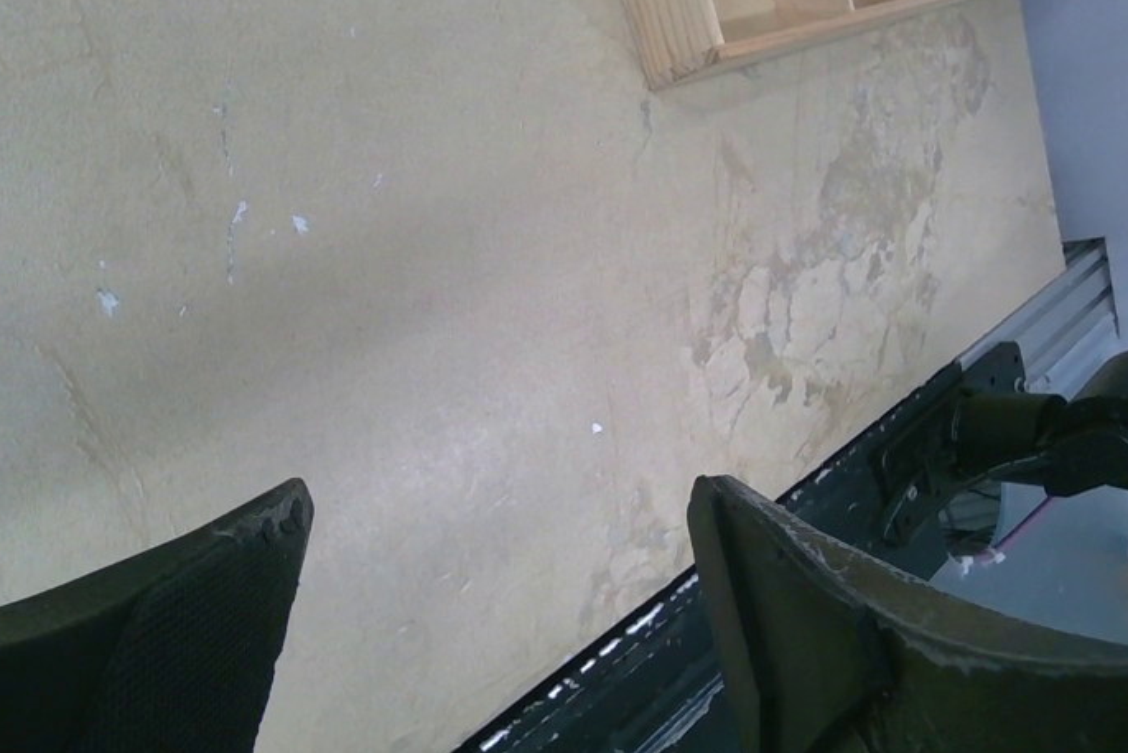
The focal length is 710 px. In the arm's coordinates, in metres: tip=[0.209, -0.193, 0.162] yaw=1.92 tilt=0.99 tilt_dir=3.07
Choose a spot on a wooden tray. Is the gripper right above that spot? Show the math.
Wooden tray: at (687, 43)
Going straight down, the gripper lands at: (324, 449)
Offset right in the picture ≈ 0.155 m
Offset up in the picture ≈ 0.187 m
Picture right, in the arm's axes = (cos(yaw), sin(yaw)) = (cos(1.92), sin(1.92)) = (-0.342, 0.940)
Picture up, in the arm's axes = (-sin(yaw), cos(yaw)) = (-0.940, -0.342)
Move = offset right · picture right + offset up · picture up = 0.155 · (-0.342, 0.940) + 0.187 · (-0.940, -0.342) = (-0.229, 0.082) m
New position = tip + move = (0.209, -0.193) + (-0.229, 0.082) = (-0.020, -0.111) m
Length of the move = √((-0.229)² + 0.082²) = 0.243 m
Lined up (within 0.02 m)? 0.243 ≥ 0.02, so no
